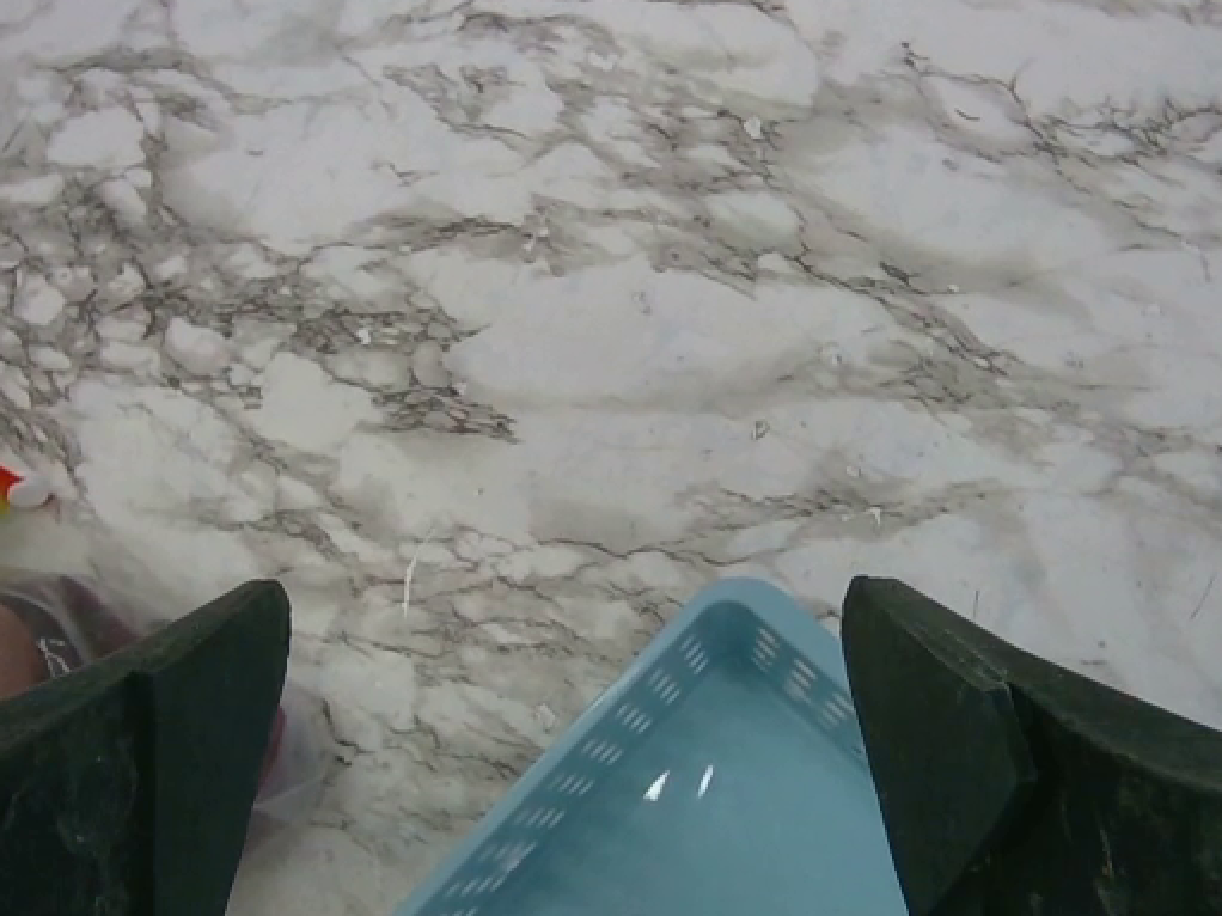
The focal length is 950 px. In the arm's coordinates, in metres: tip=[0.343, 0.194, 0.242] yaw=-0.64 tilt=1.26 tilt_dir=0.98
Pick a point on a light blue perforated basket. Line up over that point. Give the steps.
Light blue perforated basket: pixel (694, 833)
Where the gripper would land: (665, 740)
Offset right in the image: about 0.009 m
Offset up in the image: about -0.033 m
Image right, in the arm's axes = (cos(yaw), sin(yaw)) = (cos(-0.64), sin(-0.64)) = (0.802, -0.597)
Image up, in the arm's axes = (-sin(yaw), cos(yaw)) = (0.597, 0.802)
Move = offset right * image right + offset up * image up = 0.009 * (0.802, -0.597) + (-0.033) * (0.597, 0.802) = (-0.012, -0.032) m
Goal = tip + move = (0.343, 0.194) + (-0.012, -0.032) = (0.331, 0.162) m
Distance to move = sqrt((-0.012)^2 + (-0.032)^2) = 0.034 m
Lined up before moving (within 0.02 m)? 0.034 >= 0.02, so no
